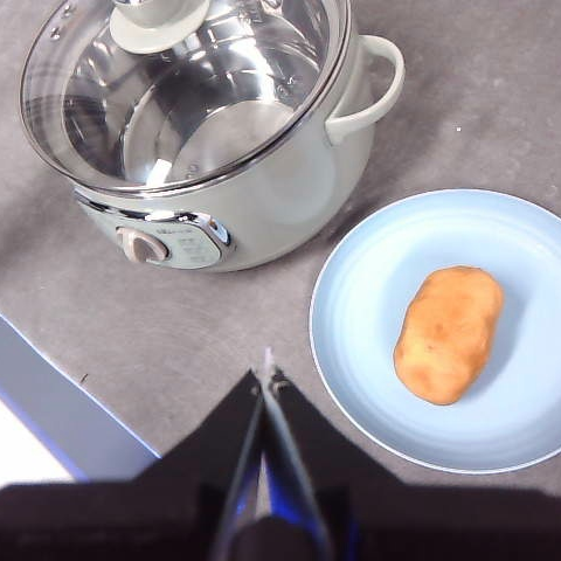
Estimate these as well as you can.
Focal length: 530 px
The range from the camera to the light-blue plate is 34.5 centimetres.
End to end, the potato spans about 9.0 centimetres.
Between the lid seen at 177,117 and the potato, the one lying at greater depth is the lid.
